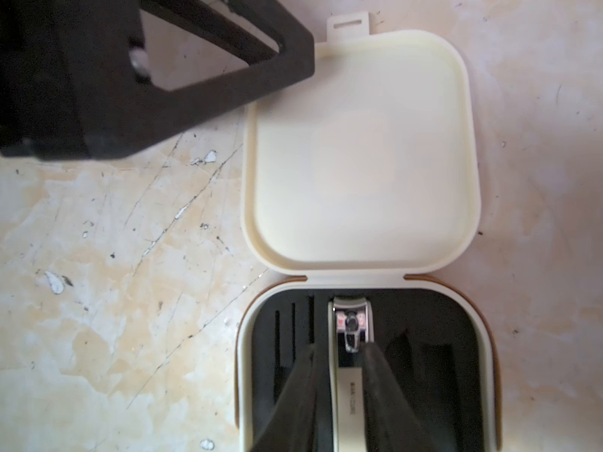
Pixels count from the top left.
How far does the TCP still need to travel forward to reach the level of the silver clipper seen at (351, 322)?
2.3 cm
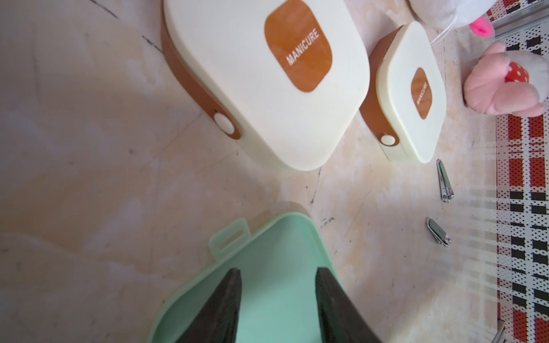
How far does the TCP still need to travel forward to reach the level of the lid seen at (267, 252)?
1.9 cm
